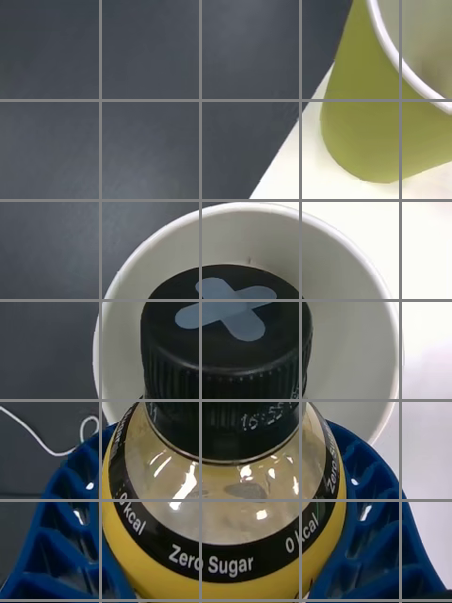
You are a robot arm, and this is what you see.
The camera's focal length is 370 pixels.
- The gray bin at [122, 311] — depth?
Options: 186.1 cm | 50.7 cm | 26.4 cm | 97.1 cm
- 26.4 cm
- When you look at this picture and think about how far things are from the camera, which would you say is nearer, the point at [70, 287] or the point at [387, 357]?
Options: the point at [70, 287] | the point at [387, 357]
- the point at [387, 357]
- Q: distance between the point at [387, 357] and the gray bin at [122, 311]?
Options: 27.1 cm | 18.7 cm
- 18.7 cm
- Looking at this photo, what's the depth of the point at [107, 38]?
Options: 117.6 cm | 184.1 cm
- 117.6 cm
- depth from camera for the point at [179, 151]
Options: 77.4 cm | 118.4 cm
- 118.4 cm
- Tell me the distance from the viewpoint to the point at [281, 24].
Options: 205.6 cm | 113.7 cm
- 113.7 cm
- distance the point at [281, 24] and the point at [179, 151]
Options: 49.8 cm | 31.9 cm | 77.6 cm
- 49.8 cm
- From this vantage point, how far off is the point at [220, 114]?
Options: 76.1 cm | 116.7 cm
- 116.7 cm
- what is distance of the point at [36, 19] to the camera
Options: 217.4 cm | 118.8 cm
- 118.8 cm
